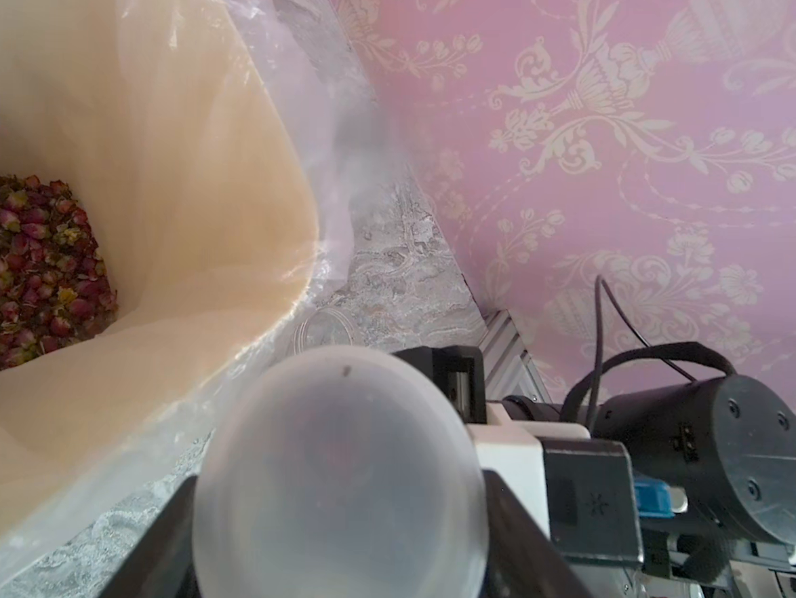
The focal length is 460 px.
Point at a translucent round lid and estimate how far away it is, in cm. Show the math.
Pixel: (391, 582)
Endpoints: (195, 497), (483, 497)
Size in the image = 483 - 195 = 288 px
Actual size ≈ 5.2 cm
Distance = focal length · actual size / size in the image = 460 · 5.2 / 288 = 8.3 cm
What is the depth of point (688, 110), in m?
0.53
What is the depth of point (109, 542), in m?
0.34
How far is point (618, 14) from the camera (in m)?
0.54
